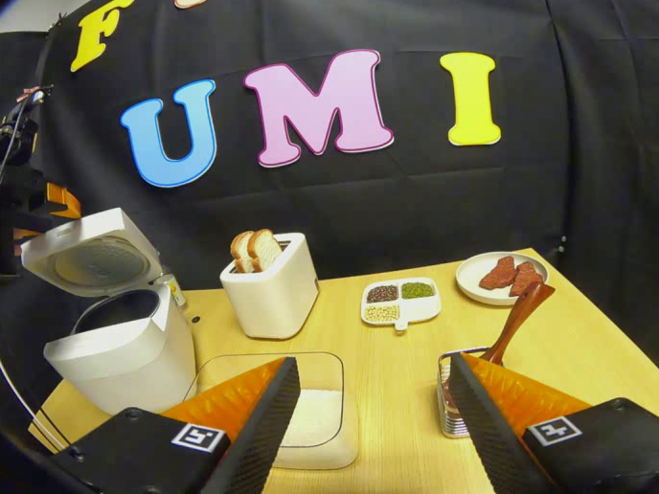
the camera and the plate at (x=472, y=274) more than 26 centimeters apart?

Yep.

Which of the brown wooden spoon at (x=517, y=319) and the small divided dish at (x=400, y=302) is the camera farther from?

small divided dish

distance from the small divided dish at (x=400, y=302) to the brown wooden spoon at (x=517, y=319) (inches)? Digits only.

13.0

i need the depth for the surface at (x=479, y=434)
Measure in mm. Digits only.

84

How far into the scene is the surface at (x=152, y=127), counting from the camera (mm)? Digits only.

710

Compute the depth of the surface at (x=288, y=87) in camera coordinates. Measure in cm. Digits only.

68.2

